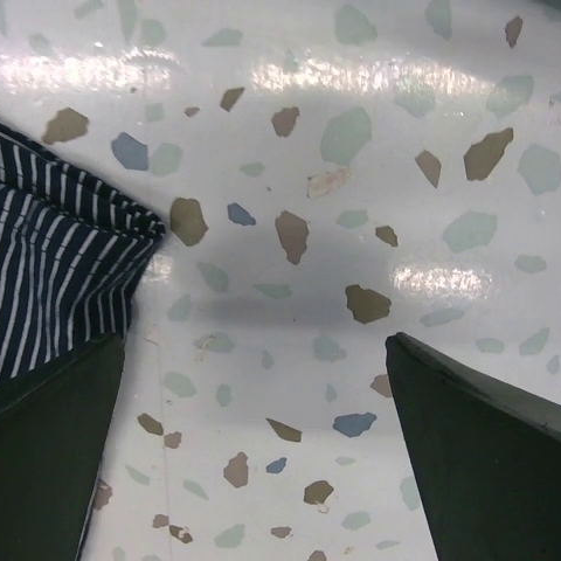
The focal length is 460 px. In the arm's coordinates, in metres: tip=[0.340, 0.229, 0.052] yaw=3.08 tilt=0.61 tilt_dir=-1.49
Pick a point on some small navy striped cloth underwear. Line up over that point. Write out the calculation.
Small navy striped cloth underwear: pixel (16, 254)
Going straight down, the gripper lands at: (262, 305)
Error right in the picture ~ -0.096 m
Error up in the picture ~ 0.021 m
Picture right, in the arm's axes = (cos(yaw), sin(yaw)) = (cos(3.08), sin(3.08)) = (-0.998, 0.062)
Picture up, in the arm's axes = (-sin(yaw), cos(yaw)) = (-0.062, -0.998)
Move = error right * picture right + error up * picture up = -0.096 * (-0.998, 0.062) + 0.021 * (-0.062, -0.998) = (0.095, -0.027) m
Goal = tip + move = (0.340, 0.229) + (0.095, -0.027) = (0.435, 0.202) m
Length of the move = sqrt(0.095**2 + (-0.027)**2) = 0.099 m
Lined up before the move (within 0.02 m)? 0.099 >= 0.02, so no
